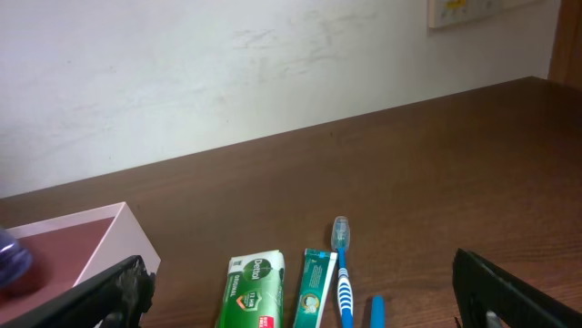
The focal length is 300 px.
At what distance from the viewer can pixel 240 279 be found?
10.74 inches

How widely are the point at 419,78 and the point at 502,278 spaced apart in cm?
61.2

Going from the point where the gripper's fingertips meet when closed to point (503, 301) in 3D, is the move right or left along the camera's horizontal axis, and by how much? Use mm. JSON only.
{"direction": "right", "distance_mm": 49}

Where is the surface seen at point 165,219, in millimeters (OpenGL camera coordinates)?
(-185, -84, -440)

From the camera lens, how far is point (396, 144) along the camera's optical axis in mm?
490

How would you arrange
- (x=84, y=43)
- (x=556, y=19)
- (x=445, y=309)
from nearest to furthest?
(x=445, y=309)
(x=84, y=43)
(x=556, y=19)

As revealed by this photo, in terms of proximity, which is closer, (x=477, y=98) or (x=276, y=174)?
(x=276, y=174)

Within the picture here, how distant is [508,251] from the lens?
0.27 m

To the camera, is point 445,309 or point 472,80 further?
point 472,80

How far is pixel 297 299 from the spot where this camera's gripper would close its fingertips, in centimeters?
20.5

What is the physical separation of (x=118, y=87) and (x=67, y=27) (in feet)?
0.40

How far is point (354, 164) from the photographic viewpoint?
0.46m

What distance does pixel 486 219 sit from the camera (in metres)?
0.31

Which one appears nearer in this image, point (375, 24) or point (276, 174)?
point (276, 174)

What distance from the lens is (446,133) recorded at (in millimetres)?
486

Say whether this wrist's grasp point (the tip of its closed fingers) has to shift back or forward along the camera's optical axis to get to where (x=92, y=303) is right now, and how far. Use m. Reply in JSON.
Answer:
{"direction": "back", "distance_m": 0.030}

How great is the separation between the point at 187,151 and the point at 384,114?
1.374ft

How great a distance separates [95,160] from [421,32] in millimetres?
711

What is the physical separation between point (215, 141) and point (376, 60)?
0.37 meters

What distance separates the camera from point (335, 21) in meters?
0.54

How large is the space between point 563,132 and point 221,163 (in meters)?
0.54

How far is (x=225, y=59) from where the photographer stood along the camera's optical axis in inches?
21.79

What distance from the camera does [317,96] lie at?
1.969 ft

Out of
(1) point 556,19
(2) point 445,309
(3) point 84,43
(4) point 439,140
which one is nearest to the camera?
(2) point 445,309

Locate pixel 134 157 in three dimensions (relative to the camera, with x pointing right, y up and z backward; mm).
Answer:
(-329, 12, -626)

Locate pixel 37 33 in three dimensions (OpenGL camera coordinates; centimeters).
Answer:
(-43.4, 22.4, -50.6)

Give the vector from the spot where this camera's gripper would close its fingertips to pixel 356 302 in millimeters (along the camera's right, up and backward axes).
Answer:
(61, -89, -168)
